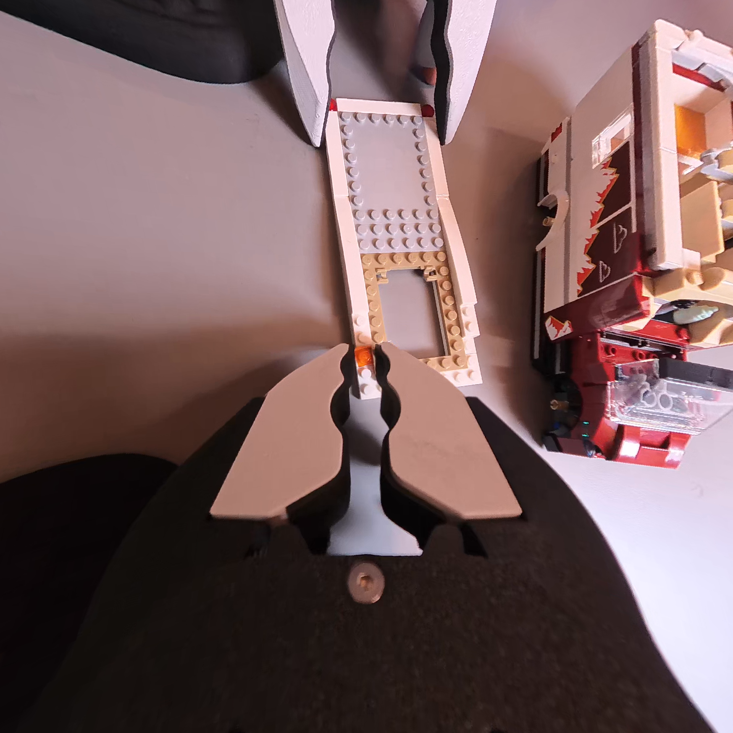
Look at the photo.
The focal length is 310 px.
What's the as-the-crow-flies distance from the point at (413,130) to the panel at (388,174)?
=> 3.3 centimeters
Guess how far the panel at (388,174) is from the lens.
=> 16.6 centimeters
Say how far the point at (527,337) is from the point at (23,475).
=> 23.5 centimeters
